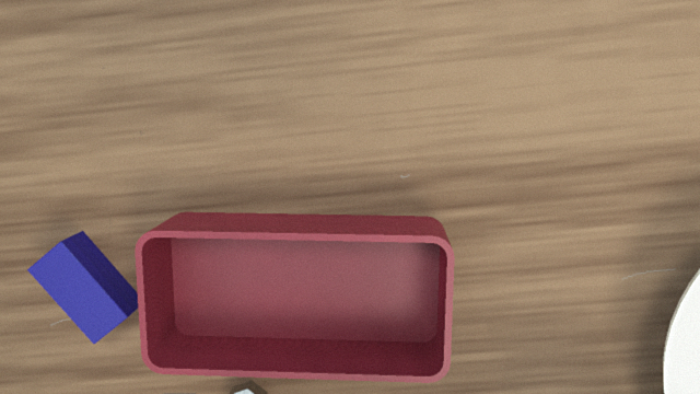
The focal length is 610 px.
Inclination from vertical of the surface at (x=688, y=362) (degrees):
49
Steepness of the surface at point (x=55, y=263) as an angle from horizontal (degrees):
0
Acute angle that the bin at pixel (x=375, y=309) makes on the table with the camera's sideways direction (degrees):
0
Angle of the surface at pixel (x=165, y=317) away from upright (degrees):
0
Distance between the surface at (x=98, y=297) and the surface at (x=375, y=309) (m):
0.113
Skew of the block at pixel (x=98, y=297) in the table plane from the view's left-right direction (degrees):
51
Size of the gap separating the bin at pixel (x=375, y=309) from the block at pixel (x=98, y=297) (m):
0.011
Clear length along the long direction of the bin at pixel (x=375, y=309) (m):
0.113
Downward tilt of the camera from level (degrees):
79
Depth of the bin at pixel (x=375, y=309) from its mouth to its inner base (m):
0.031
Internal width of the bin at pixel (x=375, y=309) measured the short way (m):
0.052
